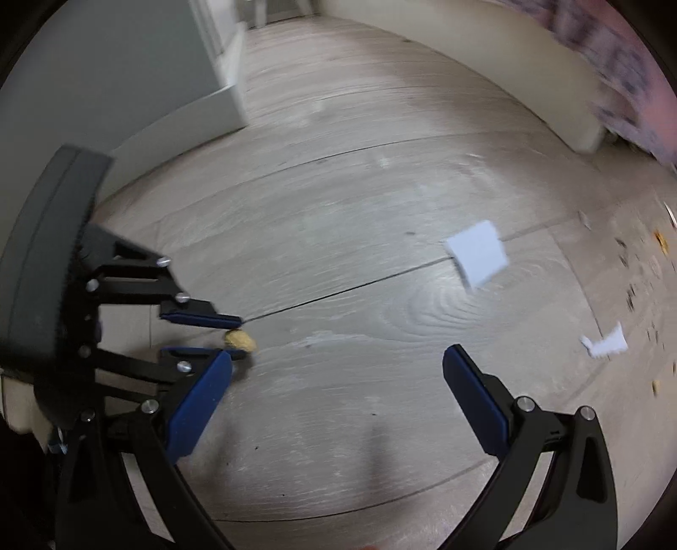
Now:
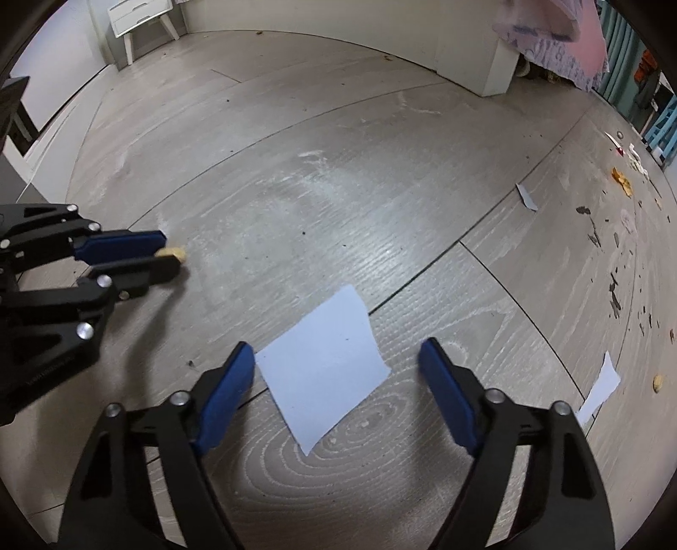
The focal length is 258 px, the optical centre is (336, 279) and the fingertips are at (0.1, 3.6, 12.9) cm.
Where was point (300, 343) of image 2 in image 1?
[472, 239]
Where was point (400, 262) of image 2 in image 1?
[518, 224]
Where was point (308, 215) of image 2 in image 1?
[477, 186]
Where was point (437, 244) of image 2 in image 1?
[536, 224]
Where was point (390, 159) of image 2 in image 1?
[517, 174]
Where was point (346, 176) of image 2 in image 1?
[495, 175]
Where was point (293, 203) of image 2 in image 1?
[468, 178]
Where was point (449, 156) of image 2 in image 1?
[547, 184]
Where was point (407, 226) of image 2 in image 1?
[523, 209]
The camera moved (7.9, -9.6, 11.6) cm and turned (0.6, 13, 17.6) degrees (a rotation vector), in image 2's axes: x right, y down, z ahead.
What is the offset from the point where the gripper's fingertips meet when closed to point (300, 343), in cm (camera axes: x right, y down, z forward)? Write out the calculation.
In image 1: (472, 239)
Lens distortion: too large to triangulate
Estimated depth ≈ 12.3 cm
Right of the camera = (x - centre x) × depth / focal length = (300 - 336) × 12.3 / 258 = -1.7 cm
Down from the camera = (y - centre y) × depth / focal length = (343 - 279) × 12.3 / 258 = 3.1 cm
From the fingertips = (right, down, depth) - fingertips = (-1.7, 3.1, 12.3) - (0.1, 3.6, 12.9) = (-1.8, -0.5, -0.6) cm
Between the fingers? yes
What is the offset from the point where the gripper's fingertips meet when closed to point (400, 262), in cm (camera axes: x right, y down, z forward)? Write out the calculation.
In image 1: (518, 224)
Lens distortion: too large to triangulate
Estimated depth ≈ 14.0 cm
Right of the camera = (x - centre x) × depth / focal length = (400 - 336) × 14.0 / 258 = 3.5 cm
Down from the camera = (y - centre y) × depth / focal length = (262 - 279) × 14.0 / 258 = -0.9 cm
From the fingertips = (right, down, depth) - fingertips = (3.5, -0.9, 14.0) - (0.1, 3.6, 12.9) = (3.4, -4.5, 1.1) cm
Between the fingers? no
